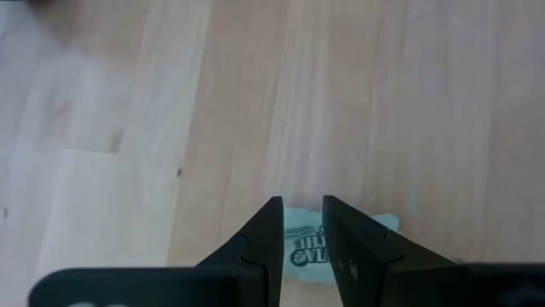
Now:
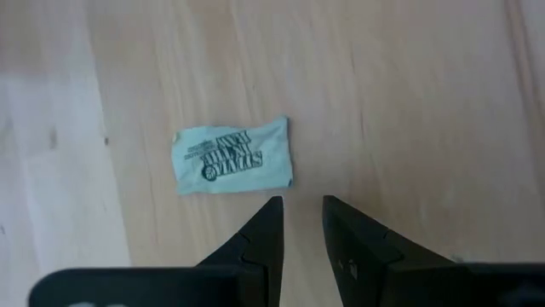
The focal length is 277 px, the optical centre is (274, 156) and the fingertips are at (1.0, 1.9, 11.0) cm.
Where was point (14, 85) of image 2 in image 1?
[91, 72]
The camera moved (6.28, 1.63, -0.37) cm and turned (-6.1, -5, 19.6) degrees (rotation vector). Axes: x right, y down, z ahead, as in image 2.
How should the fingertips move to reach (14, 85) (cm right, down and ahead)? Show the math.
Same point in image 1: (91, 72)
Lens distortion: small
Without the rotation = (91, 72) rotated by (6.1, 5, -19.6) degrees = (98, 106)
Shift in x = 98 − 14 = 84 px
Pixels from centre = 98 − 274 = -176 px
Depth = (focal length × move right − pixels from centre × move ahead) ÷ shift = (277 × 6.28 − (-176) × (-0.37)) ÷ 84 = (1739.56 − 65.12) ÷ 84 = 1674.44 ÷ 84 = 19.9 cm
Right of the camera ≈ -18.9 cm
Down from the camera ≈ -5.1 cm
From the fingertips = (right, down, depth) − fingertips = (-18.9, -5.1, 19.9) − (1.0, 1.9, 11.0) = (-19.9, -7.0, 8.9) cm
Between the fingers? no
